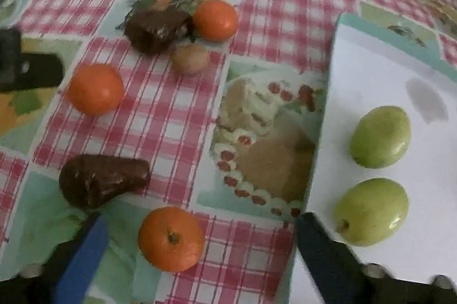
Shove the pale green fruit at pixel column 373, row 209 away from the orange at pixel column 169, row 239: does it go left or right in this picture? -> right
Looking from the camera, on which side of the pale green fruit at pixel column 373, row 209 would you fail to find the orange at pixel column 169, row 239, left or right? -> right
